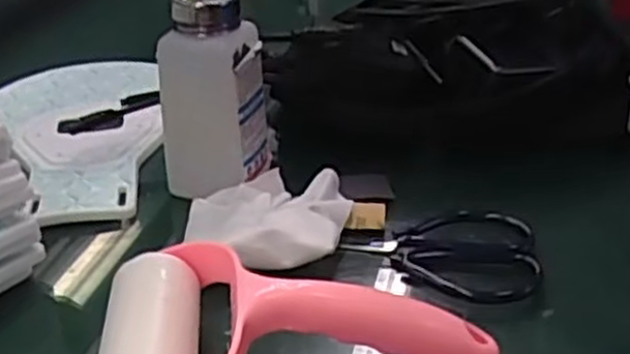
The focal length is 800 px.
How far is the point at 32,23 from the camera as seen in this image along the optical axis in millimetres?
1780

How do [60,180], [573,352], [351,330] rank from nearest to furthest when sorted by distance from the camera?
[351,330] < [573,352] < [60,180]

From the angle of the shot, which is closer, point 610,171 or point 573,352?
point 573,352

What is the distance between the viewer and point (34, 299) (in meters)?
0.442

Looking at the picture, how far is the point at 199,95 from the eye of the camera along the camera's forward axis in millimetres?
479

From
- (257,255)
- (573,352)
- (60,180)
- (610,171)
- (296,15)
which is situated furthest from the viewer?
(296,15)

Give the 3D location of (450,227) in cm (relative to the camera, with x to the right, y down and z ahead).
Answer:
(7.9, 3.0, 46.8)

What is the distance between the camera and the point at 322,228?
44.4 centimetres

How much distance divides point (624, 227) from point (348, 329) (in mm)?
318

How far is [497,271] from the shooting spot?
17.13 inches

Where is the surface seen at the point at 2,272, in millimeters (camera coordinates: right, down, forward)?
(-166, 51, 414)

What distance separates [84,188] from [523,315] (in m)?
0.278

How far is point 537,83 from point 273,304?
11.00 inches

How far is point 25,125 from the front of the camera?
59.7 centimetres

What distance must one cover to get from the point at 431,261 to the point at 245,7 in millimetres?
977

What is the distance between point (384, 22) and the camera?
0.569m

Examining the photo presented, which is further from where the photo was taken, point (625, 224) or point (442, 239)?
point (625, 224)

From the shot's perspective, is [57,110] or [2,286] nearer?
[2,286]

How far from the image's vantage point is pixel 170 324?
0.347 m

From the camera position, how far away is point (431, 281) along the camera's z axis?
429 millimetres

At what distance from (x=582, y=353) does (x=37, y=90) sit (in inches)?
18.60

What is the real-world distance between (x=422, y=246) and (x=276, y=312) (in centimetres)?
14.2

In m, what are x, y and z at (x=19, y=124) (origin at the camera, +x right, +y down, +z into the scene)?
(-0.225, -0.040, 0.600)
